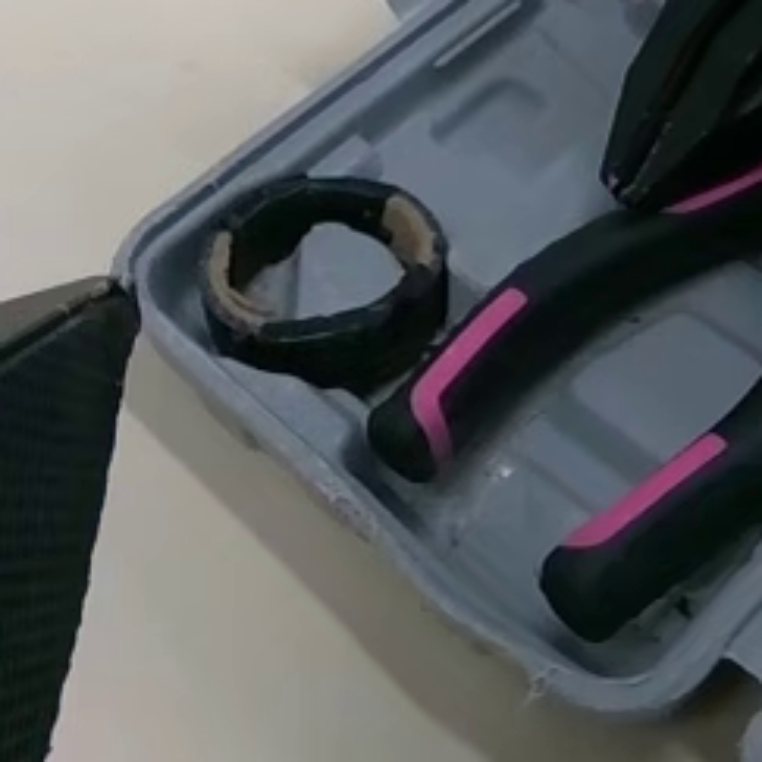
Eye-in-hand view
**Question:** How wide is the black tape roll at pixel 343,349, so I know how far to open the claw? A rough figure will do.
**Answer:** Approx. 4 cm

**Question:** From the camera, how far is the black tape roll at pixel 343,349? A rough figure will do.
**Answer:** Approx. 20 cm

